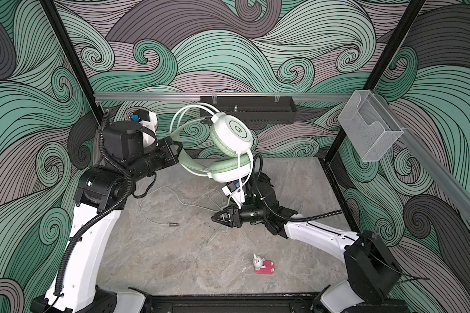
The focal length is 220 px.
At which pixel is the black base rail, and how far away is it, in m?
(186, 308), 0.775 m
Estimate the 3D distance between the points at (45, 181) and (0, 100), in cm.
26.7
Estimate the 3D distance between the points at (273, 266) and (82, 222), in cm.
71.1
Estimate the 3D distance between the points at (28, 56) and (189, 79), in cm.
54.2
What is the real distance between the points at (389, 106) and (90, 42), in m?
1.180
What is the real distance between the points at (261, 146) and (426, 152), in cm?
68.2
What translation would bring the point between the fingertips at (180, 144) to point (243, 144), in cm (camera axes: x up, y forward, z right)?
-1.9, -13.5, 15.8
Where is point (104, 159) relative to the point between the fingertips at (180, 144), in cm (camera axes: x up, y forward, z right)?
-5.7, -18.9, -11.5
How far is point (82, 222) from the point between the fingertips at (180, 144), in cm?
31.7
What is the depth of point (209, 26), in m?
0.800
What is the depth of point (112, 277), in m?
0.832
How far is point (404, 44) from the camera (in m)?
0.801
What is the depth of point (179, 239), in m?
0.934
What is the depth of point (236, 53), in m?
0.861
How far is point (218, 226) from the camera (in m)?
0.972
